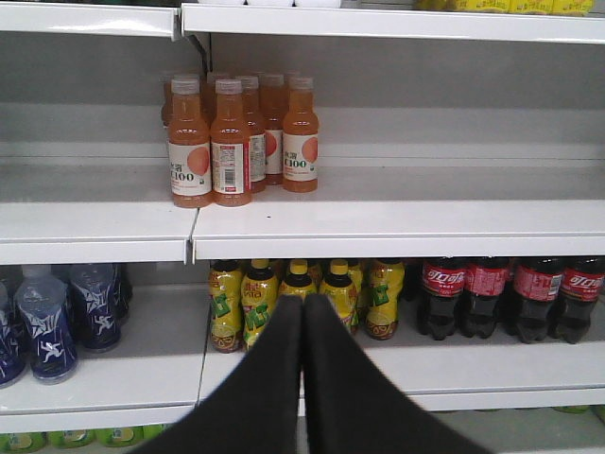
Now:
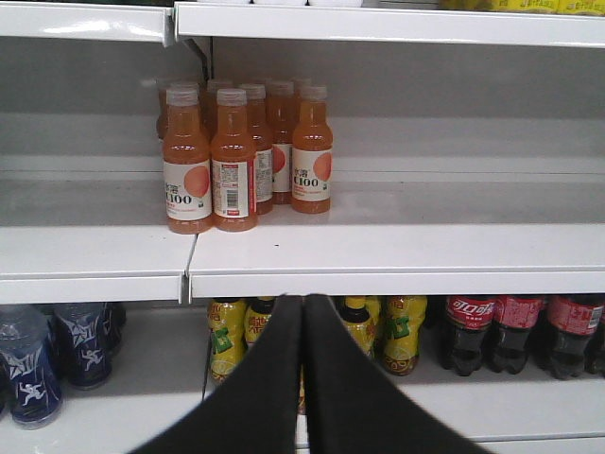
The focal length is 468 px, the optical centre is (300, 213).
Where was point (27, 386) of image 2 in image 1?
[48, 344]
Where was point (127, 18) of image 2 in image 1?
[141, 17]
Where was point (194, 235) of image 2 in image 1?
[196, 209]
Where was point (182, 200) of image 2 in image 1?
[186, 178]
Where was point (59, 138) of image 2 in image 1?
[71, 126]
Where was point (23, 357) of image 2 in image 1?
[44, 317]
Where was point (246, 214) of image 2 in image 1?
[241, 190]
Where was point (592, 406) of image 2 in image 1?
[553, 364]
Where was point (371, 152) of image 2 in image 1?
[355, 139]
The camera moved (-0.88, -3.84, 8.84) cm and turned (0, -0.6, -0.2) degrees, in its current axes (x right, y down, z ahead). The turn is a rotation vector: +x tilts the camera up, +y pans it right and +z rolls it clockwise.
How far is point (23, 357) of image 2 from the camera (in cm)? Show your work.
In image 1: (44, 317)
Lens distortion: small
With the camera's turn undone = (44, 317) rotated by (0, 0.6, 0.2) degrees = (50, 316)
Disparity in y = 316 - 357 = -41 px
Pixels from centre = 316 - 213 = 103 px
Depth = (focal length * move down - pixels from centre * move ahead) / disparity = (468 * (-3.84) - 103 * 8.84) / (-41) = (-1797.12 - 910.52) / (-41) = -2707.64 / (-41) = 66.0 cm
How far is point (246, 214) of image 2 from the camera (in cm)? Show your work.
In image 1: (241, 190)
Lens distortion: small
With the camera's turn undone = (241, 190) rotated by (0, 0.6, 0.2) degrees = (246, 190)
Disparity in y = 190 - 214 = -24 px
Pixels from centre = 190 - 213 = -23 px
Depth = (focal length * move down - pixels from centre * move ahead) / disparity = (468 * (-3.84) - (-23) * 8.84) / (-24) = (-1797.12 - (-203.32)) / (-24) = -1593.8 / (-24) = 66.4 cm
